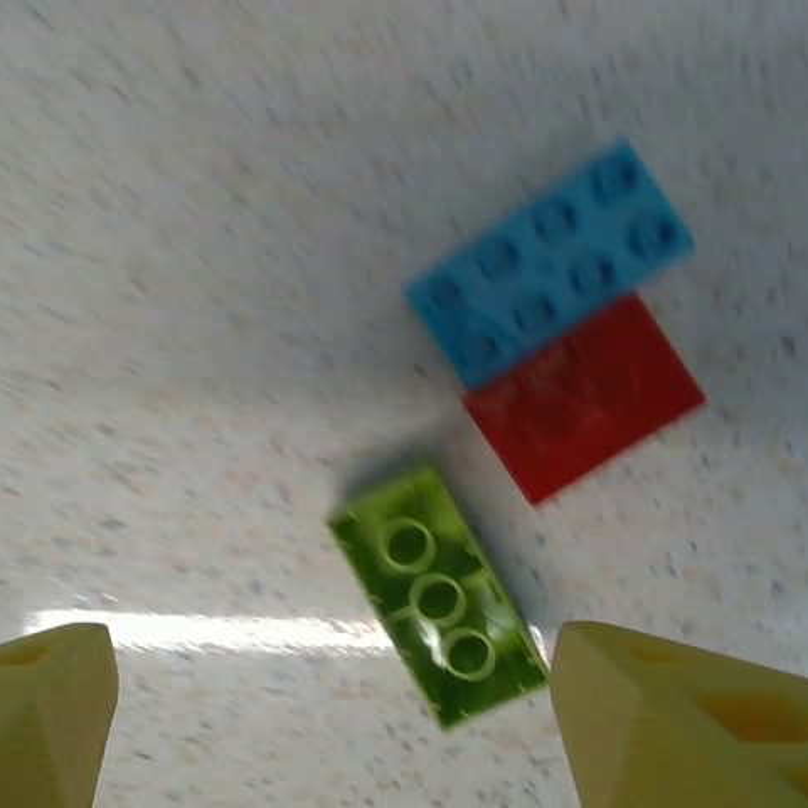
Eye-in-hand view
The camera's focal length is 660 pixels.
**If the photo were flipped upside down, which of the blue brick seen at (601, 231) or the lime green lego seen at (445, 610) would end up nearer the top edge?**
The lime green lego.

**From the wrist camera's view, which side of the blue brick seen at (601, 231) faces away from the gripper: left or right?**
Right.

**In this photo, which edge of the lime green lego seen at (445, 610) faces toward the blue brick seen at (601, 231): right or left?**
Right.

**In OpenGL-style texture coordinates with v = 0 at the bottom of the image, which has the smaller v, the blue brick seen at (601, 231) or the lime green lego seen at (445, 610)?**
The lime green lego.

